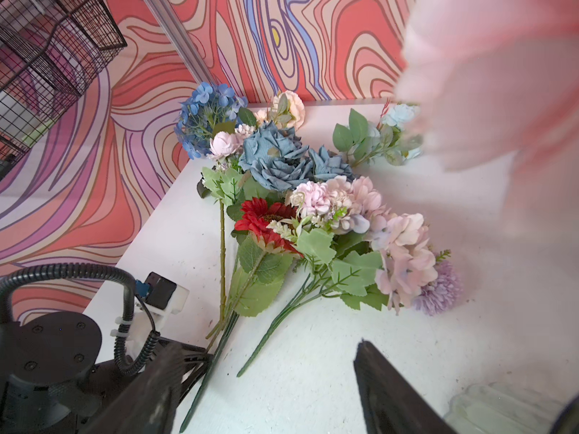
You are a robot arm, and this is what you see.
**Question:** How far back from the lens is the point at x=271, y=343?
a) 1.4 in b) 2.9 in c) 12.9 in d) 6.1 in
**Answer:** c)

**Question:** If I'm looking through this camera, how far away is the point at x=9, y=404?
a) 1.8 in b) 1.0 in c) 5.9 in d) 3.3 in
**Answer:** c)

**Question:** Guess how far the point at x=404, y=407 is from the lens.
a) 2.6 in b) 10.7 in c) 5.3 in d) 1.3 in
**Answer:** a)

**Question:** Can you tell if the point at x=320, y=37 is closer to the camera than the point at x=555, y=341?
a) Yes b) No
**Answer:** b)

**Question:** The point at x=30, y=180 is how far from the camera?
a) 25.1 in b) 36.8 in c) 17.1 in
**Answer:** c)

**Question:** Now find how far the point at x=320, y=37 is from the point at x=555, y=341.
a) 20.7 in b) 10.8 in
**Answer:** a)

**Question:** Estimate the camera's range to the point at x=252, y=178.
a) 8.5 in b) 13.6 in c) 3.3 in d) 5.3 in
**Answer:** b)

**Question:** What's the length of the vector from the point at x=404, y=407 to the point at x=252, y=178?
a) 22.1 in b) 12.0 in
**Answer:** b)

